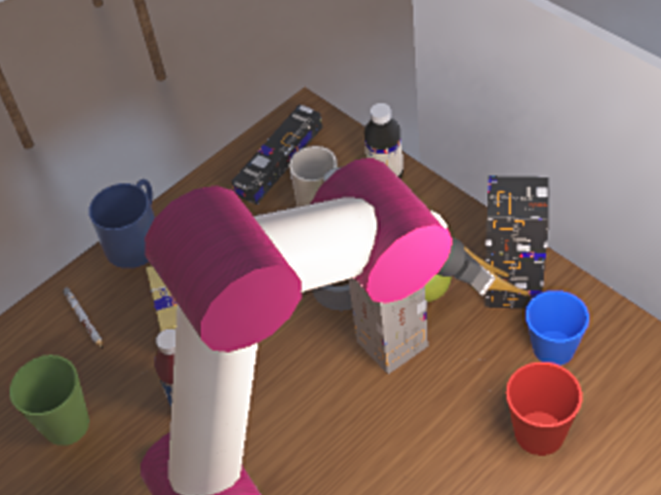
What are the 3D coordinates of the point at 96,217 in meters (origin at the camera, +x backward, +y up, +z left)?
(-1.664, 0.046, 0.356)

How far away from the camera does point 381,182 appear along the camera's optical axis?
114.4 cm

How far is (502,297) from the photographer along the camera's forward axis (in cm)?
155.2

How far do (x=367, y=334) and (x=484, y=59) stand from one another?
26.67 inches

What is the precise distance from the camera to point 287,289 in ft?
3.280

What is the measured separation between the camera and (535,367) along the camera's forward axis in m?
1.400

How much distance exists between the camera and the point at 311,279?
1.059 m

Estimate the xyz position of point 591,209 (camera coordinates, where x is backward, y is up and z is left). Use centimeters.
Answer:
(-200.0, 6.9, -47.2)

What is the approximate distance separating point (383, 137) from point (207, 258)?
2.396ft

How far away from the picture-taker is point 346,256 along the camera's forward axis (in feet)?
3.545

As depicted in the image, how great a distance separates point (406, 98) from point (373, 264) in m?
1.643

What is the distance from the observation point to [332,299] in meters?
1.578

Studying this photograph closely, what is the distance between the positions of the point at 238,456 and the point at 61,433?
0.371m

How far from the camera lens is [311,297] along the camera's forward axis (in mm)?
1617

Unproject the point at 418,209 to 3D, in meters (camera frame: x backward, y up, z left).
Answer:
(-1.125, 0.039, -0.090)

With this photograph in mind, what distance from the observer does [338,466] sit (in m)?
1.448

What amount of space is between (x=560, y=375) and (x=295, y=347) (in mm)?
379
